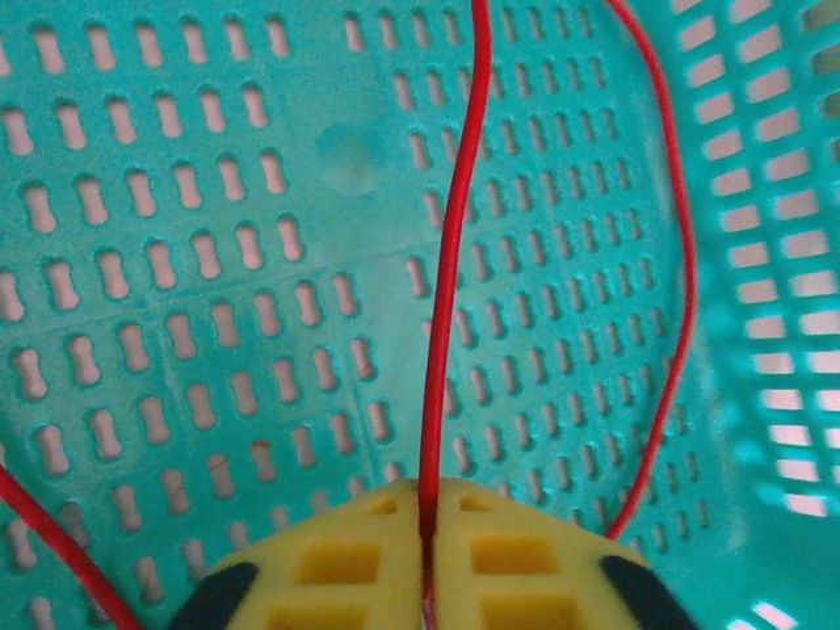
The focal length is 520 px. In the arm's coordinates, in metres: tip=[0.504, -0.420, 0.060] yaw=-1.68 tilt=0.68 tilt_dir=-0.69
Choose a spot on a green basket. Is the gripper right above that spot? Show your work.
Green basket: pixel (197, 263)
Going straight down, the gripper lands at: (380, 477)
Offset right in the picture ≈ -0.039 m
Offset up in the picture ≈ 0.047 m
Picture right, in the arm's axes = (cos(yaw), sin(yaw)) = (cos(-1.68), sin(-1.68)) = (-0.109, -0.994)
Picture up, in the arm's axes = (-sin(yaw), cos(yaw)) = (0.994, -0.109)
Move = offset right × picture right + offset up × picture up = -0.039 × (-0.109, -0.994) + 0.047 × (0.994, -0.109) = (0.051, 0.034) m
New position = tip + move = (0.504, -0.420) + (0.051, 0.034) = (0.555, -0.386) m
Length of the move = √(0.051² + 0.034²) = 0.061 m
Lined up (within 0.02 m)? 0.061 ≥ 0.02, so no
